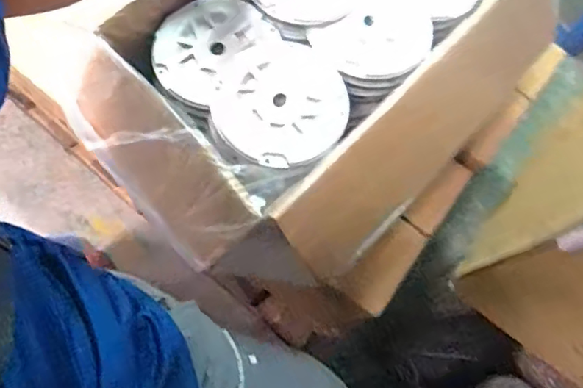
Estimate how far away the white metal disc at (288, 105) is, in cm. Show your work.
Opposite edges: (209, 105), (350, 105)
Actual size ≈ 14.7 cm
Apparent size = 350 − 209 = 141 px
Focal length ≈ 540 px
Distance = focal length × actual size ÷ apparent size = 540 × 14.7 ÷ 141 = 56.3 cm
